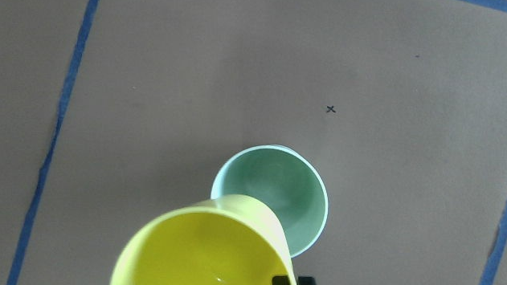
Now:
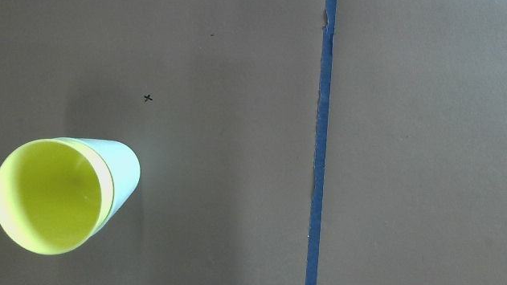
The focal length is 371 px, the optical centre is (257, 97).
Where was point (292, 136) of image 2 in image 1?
[483, 187]
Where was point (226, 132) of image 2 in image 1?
[409, 165]
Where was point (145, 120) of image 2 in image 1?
[323, 132]
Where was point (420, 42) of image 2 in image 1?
out of view
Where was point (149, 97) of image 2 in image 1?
[333, 109]
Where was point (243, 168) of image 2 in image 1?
[420, 207]
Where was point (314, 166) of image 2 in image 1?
[499, 224]
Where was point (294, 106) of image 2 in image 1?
[492, 154]
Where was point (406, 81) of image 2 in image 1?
out of view
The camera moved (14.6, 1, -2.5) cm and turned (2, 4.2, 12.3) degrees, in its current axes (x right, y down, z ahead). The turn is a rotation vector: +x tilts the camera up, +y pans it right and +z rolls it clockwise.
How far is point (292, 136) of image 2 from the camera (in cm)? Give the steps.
Match in image 1: (483, 187)
Lens distortion: small
With the camera's turn undone = (483, 187) rotated by (-2, -4.2, -12.3) degrees = (463, 151)
Parallax in x = 463 - 292 = 171 px
Pixels from centre = 463 - 257 = 206 px
Depth = (focal length * move right - pixels from centre * move ahead) / parallax = (371 * 14.6 - 206 * (-2.5)) / 171 = (5416.6 - (-515)) / 171 = 5931.6 / 171 = 34.7 cm
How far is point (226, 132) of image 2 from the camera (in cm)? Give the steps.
Match in image 1: (409, 165)
Lens distortion: small
With the camera's turn undone = (409, 165) rotated by (-2, -4.2, -12.3) degrees = (391, 146)
Parallax in x = 391 - 226 = 165 px
Pixels from centre = 391 - 257 = 134 px
Depth = (focal length * move right - pixels from centre * move ahead) / parallax = (371 * 14.6 - 134 * (-2.5)) / 165 = (5416.6 - (-335)) / 165 = 5751.6 / 165 = 34.9 cm
